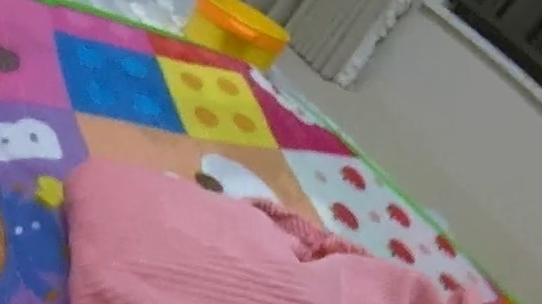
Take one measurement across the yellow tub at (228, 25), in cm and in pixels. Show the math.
Actual span ≈ 11.4 cm
Opposite edges: (193, 11), (282, 49)
Span in pixels = sqrt((282 - 193)^2 + (49 - 11)^2) = 97 px
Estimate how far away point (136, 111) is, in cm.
38.4
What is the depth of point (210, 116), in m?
0.44
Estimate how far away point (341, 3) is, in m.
1.45
